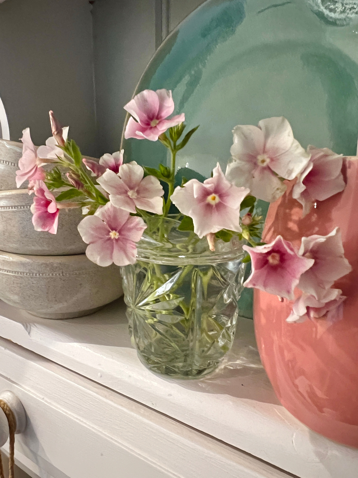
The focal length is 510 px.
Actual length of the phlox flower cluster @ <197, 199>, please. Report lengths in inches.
6.3 inches

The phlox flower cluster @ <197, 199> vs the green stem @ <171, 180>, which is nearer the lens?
The phlox flower cluster

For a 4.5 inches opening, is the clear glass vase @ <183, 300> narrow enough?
Yes

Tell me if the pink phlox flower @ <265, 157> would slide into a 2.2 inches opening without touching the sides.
Yes

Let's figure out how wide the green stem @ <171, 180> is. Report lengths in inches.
0.1 inches

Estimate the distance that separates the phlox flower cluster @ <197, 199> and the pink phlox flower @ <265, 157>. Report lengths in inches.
1.5 inches

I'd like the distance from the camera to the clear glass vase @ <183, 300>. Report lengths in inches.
12.6 inches

